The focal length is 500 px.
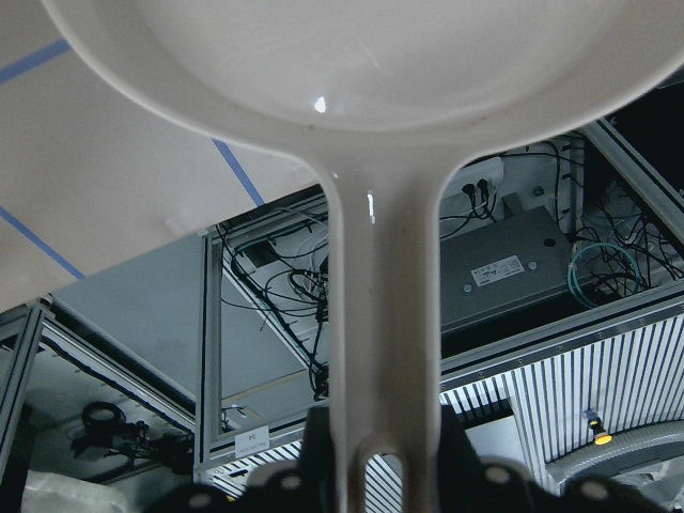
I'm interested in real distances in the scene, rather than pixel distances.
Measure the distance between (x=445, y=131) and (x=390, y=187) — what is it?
4.9 centimetres

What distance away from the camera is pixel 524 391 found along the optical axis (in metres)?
1.01

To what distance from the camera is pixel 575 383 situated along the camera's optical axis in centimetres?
101.8

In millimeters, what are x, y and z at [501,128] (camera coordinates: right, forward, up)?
(55, 171, 45)

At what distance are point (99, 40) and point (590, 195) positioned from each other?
1668 mm

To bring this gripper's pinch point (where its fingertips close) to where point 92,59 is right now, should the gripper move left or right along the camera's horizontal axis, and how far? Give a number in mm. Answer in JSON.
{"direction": "left", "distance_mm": 88}

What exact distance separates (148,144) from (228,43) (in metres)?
0.32

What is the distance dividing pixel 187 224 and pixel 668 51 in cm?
48.6

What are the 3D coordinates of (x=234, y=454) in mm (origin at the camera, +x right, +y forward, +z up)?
(-220, 1003, -398)

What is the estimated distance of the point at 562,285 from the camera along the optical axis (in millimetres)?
1271

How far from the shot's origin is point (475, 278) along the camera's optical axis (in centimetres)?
137.2

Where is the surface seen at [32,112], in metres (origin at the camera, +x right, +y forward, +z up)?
(-0.273, 0.434, 0.128)

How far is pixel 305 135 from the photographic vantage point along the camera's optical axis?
0.569 ft

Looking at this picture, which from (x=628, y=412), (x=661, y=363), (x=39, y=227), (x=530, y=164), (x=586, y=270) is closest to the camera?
(x=39, y=227)

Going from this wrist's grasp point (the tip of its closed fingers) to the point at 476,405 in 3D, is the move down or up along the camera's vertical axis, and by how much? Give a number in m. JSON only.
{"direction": "down", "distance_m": 0.245}

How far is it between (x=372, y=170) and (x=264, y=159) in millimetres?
383

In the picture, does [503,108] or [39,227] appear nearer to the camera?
[503,108]

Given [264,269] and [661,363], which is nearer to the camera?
[661,363]

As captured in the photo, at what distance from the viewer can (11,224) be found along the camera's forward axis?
1.679ft

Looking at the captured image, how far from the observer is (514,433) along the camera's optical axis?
3.737 feet

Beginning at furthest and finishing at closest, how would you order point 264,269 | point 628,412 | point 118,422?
point 118,422, point 264,269, point 628,412

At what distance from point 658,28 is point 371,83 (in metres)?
0.10

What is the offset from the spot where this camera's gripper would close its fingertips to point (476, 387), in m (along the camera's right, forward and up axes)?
(0.245, 0.800, -0.193)

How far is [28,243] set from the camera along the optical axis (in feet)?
1.75

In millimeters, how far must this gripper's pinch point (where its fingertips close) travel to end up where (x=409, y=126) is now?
112

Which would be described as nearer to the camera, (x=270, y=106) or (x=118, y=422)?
(x=270, y=106)

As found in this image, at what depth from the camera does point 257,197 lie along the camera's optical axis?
54.2 centimetres
